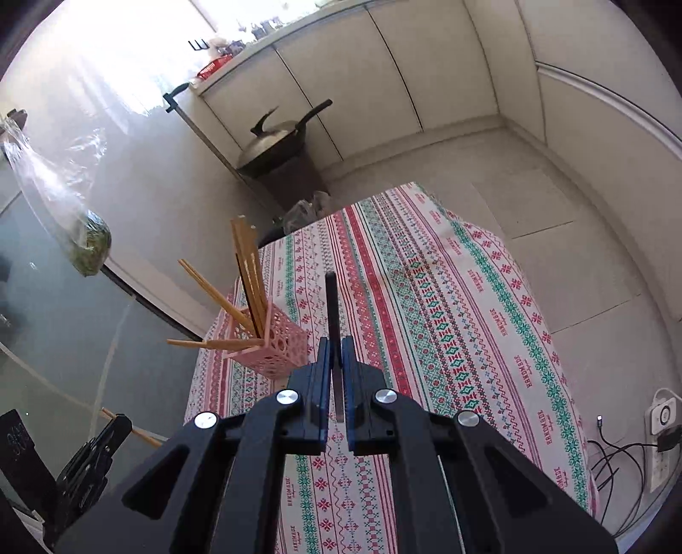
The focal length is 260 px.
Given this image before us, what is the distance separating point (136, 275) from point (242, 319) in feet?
0.996

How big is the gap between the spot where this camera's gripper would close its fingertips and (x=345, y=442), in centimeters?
20.9

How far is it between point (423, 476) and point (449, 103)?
1.244 m

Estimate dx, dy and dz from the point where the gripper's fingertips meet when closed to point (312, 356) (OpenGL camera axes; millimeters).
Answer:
(-36, -73, -246)

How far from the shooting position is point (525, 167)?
0.712 metres

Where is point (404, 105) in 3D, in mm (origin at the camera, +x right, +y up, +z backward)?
(287, 745, -898)

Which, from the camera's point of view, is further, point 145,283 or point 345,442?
point 145,283

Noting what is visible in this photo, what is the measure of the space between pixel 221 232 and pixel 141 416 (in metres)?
0.676

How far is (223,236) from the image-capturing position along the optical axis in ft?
2.851

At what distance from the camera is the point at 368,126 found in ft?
3.259

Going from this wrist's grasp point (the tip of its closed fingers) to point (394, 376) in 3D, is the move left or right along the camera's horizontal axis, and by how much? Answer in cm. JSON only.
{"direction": "right", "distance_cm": 6.8}

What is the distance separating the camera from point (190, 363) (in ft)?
1.698

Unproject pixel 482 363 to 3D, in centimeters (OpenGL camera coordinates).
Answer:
(16.4, -9.2, -25.3)

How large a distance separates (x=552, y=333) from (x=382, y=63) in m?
1.067

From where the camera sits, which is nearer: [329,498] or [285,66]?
[329,498]

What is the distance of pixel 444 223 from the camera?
0.389 metres

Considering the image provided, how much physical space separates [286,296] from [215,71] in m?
1.124

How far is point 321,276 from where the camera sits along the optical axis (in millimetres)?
451

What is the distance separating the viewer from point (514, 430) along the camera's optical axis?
0.621 ft

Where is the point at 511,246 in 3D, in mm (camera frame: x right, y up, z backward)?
(471, 96, -591)

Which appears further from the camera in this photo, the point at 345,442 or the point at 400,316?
the point at 400,316

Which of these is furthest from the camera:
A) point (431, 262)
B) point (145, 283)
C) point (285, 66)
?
point (285, 66)

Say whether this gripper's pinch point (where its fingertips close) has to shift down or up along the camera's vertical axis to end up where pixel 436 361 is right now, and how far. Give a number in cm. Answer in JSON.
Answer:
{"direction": "down", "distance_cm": 5.7}

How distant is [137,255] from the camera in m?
0.440

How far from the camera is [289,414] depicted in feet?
0.230

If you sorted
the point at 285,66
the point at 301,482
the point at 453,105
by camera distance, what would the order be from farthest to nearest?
the point at 453,105
the point at 285,66
the point at 301,482

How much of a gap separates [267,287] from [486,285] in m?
0.391
